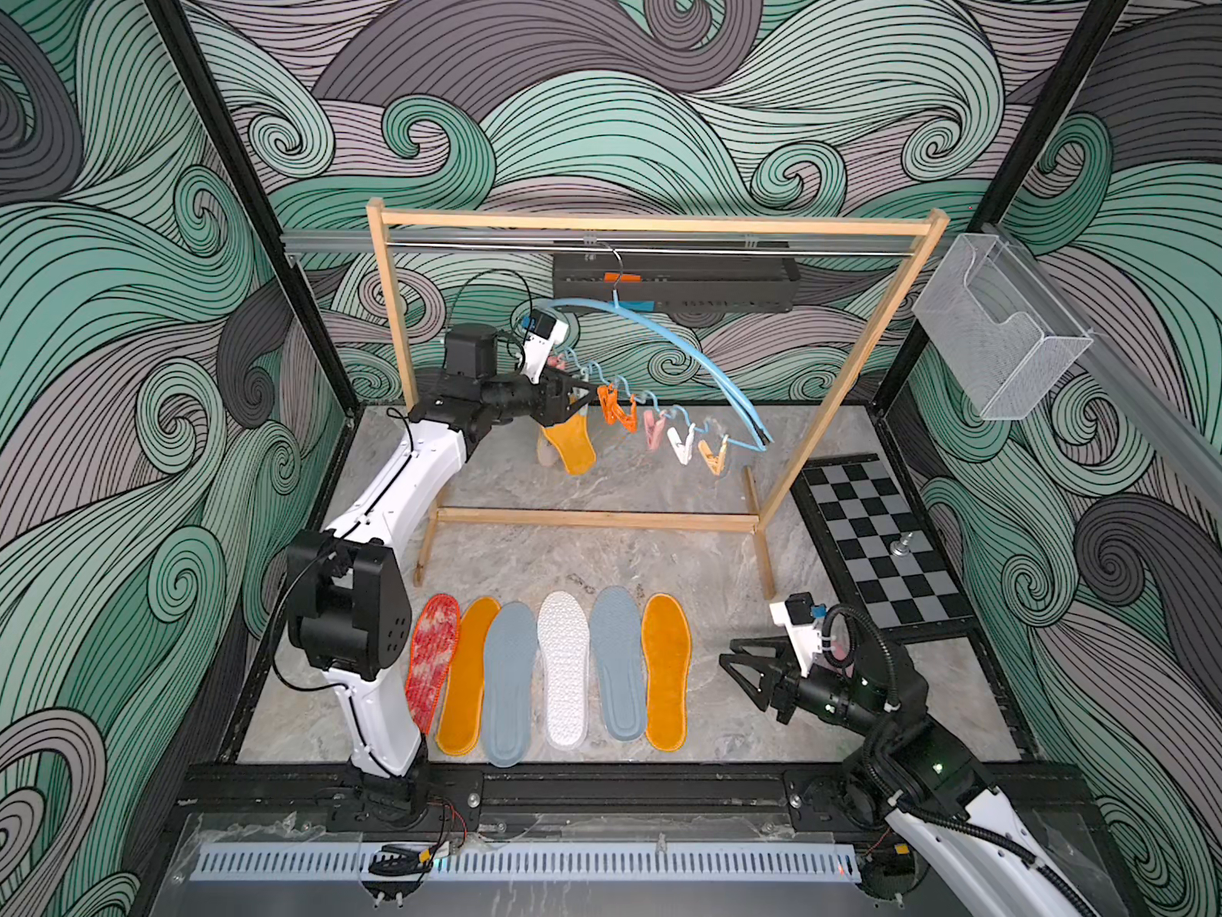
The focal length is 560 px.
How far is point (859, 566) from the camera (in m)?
0.94
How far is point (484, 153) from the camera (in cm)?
87.3
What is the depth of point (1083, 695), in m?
0.78
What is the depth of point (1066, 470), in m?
0.81
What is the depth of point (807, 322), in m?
1.11
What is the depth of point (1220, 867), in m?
0.61
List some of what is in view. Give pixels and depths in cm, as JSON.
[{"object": "white insole", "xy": [564, 634], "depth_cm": 89.7}, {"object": "red patterned insole", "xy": [435, 627], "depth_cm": 90.6}, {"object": "beige insole", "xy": [547, 453], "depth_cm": 99.5}, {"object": "pink microphone", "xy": [837, 644], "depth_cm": 66.8}, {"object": "wooden clothes rack", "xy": [760, 526], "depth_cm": 100.4}, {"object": "black white chessboard", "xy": [888, 563], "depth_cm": 94.1}]
